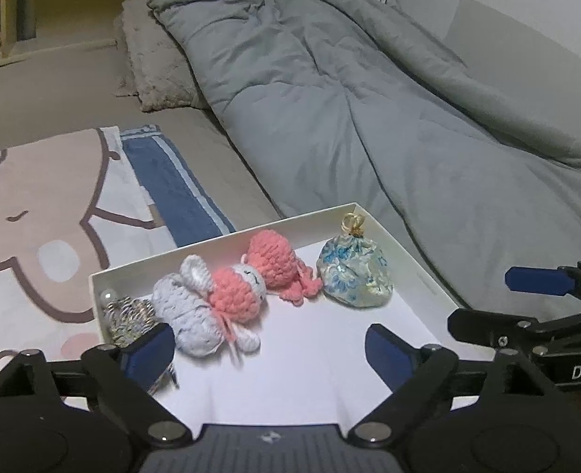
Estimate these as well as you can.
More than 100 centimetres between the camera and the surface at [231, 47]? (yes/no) no
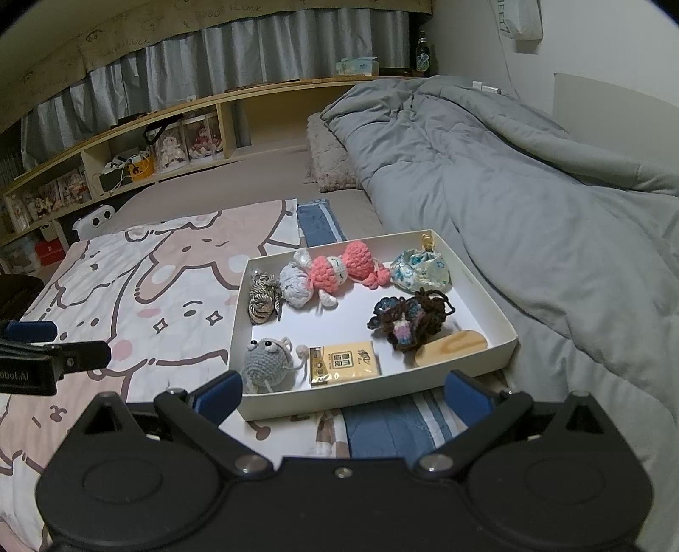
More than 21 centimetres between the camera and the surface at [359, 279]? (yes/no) yes
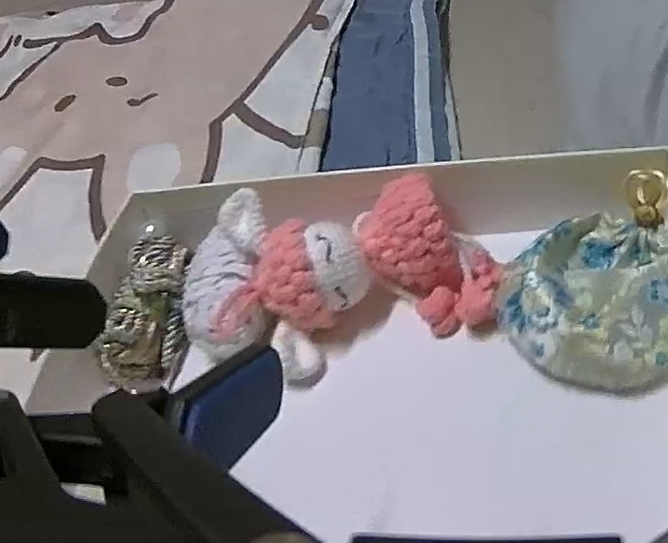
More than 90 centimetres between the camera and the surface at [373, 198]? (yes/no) no
